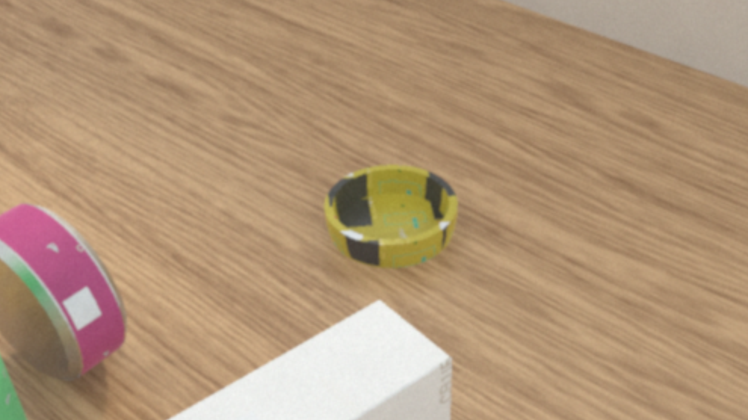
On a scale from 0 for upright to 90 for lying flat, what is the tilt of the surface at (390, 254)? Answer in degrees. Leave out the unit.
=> 5
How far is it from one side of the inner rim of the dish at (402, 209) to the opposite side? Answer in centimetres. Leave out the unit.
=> 6.8
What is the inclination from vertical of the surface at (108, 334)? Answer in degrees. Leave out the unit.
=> 9
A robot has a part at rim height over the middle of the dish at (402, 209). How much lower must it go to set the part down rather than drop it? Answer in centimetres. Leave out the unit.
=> 1.7
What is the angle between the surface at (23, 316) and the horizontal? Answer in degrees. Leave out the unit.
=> 90
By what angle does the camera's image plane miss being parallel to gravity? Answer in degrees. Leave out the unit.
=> 37
